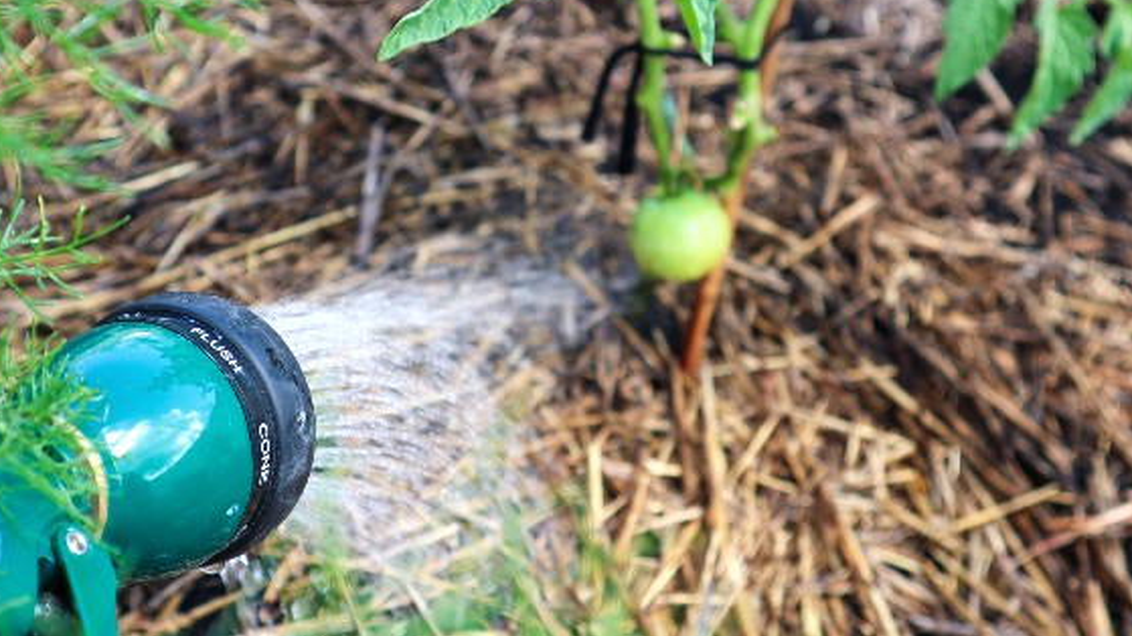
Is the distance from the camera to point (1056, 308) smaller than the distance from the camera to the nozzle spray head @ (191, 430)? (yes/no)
No
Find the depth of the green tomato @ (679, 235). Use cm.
69.8 cm
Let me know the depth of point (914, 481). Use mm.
754 mm
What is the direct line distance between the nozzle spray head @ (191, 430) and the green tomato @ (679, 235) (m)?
0.207 m
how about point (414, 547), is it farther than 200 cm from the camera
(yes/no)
No
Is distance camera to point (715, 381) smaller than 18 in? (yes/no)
No
